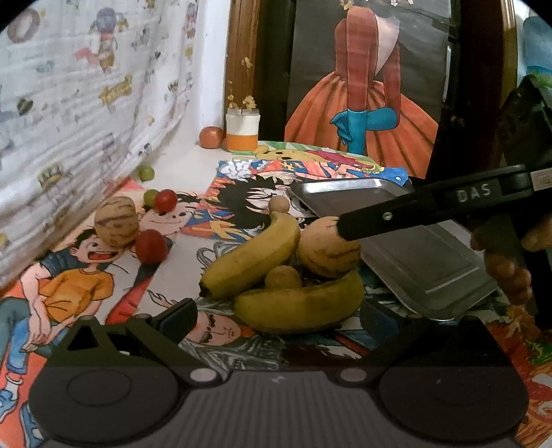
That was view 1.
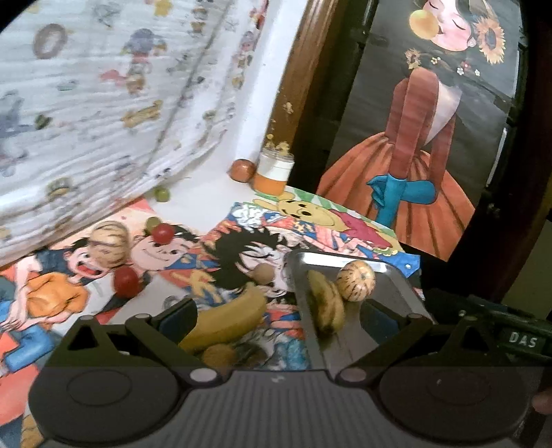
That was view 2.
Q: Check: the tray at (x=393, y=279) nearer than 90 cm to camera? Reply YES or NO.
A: YES
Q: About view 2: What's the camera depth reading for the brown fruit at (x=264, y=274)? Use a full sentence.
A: Judging by eye, the brown fruit at (x=264, y=274) is 30.2 cm from the camera.
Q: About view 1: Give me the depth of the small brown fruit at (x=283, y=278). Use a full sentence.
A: Seen from the camera, the small brown fruit at (x=283, y=278) lies at a depth of 17.9 cm.
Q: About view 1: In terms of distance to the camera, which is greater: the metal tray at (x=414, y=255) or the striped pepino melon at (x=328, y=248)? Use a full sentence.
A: Of the metal tray at (x=414, y=255) and the striped pepino melon at (x=328, y=248), the more distant from the viewpoint is the metal tray.
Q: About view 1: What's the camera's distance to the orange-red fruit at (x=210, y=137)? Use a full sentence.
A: The estimated depth of the orange-red fruit at (x=210, y=137) from the camera is 59.0 cm.
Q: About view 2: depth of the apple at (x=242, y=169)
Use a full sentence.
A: The picture puts the apple at (x=242, y=169) at a depth of 62.4 cm.
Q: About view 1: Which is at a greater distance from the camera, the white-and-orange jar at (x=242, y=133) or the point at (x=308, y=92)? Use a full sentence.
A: Of the white-and-orange jar at (x=242, y=133) and the point at (x=308, y=92), the camera is farther from the point at (x=308, y=92).
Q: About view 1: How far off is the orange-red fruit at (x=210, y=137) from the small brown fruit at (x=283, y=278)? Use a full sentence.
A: The straight-line distance between the small brown fruit at (x=283, y=278) and the orange-red fruit at (x=210, y=137) is 52.6 cm.
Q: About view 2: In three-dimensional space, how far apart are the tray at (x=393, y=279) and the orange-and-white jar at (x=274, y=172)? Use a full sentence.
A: The tray at (x=393, y=279) and the orange-and-white jar at (x=274, y=172) sit about 35.4 cm from each other.
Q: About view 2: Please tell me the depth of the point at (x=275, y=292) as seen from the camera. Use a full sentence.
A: From the lens, the point at (x=275, y=292) is about 30.5 cm away.
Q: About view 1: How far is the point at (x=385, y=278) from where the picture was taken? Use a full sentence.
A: The estimated depth of the point at (x=385, y=278) from the camera is 20.6 cm.
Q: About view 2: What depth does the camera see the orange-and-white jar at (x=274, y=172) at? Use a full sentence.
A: The orange-and-white jar at (x=274, y=172) lies at roughly 58.2 cm from the camera.
